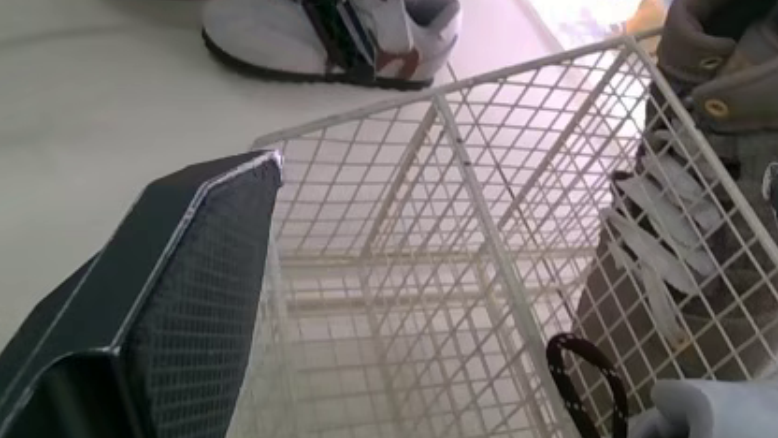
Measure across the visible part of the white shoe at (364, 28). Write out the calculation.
True size ~ 15.6 cm
Edge pixels: (204, 15), (456, 36)
Apparent size = sqrt((456 - 204)**2 + (36 - 15)**2) = 253 px
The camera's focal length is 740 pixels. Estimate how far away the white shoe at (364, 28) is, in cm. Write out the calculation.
Distance = focal length * true size / apparent size = 740 * 15.6 / 253 = 45.6 cm
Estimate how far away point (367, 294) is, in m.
0.37
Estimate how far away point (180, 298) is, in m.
0.07
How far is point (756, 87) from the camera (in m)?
0.23
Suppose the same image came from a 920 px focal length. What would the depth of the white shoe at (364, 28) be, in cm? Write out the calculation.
Distance = focal length * true size / apparent size = 920 * 15.6 / 253 = 56.7 cm
